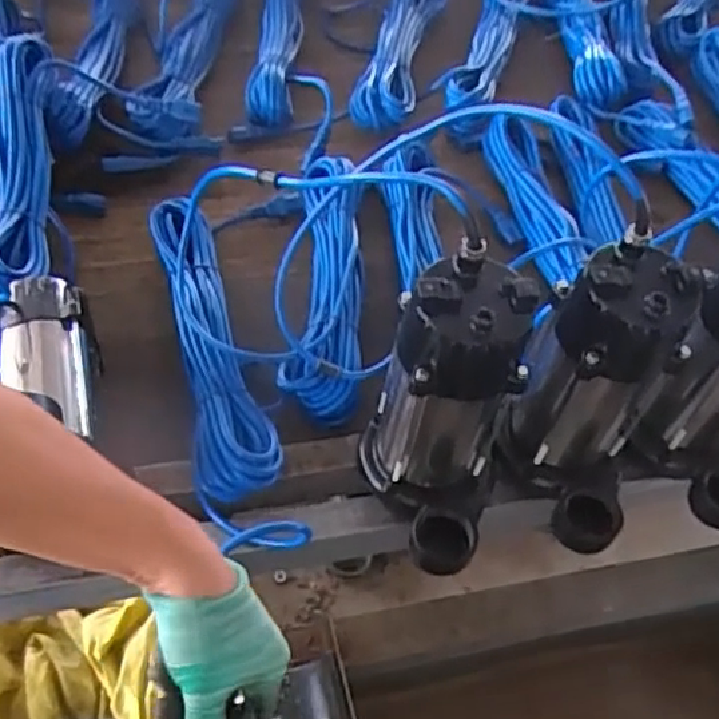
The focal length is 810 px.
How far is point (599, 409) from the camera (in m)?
0.61
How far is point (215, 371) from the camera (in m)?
0.75
